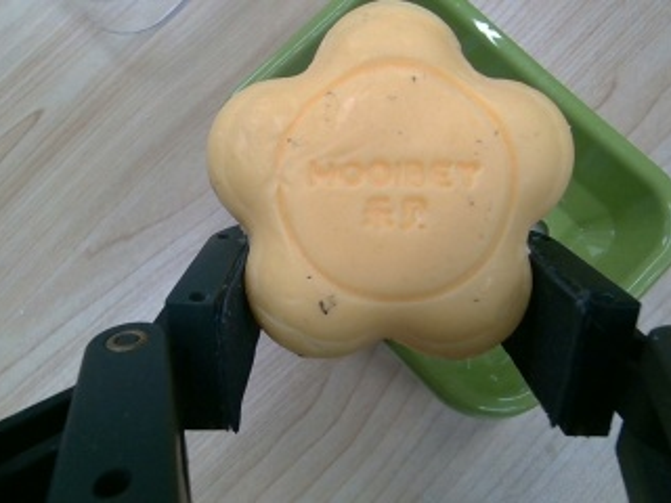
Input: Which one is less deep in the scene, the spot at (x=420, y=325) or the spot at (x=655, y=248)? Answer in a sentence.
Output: It looks like the spot at (x=420, y=325) is nearer.
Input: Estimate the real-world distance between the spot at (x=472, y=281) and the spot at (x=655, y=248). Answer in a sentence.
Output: They're about 9.8 cm apart.
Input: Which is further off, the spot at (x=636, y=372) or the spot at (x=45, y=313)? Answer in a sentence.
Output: The spot at (x=45, y=313) is more distant.
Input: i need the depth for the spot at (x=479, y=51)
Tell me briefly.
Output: 14.3 cm from the camera.
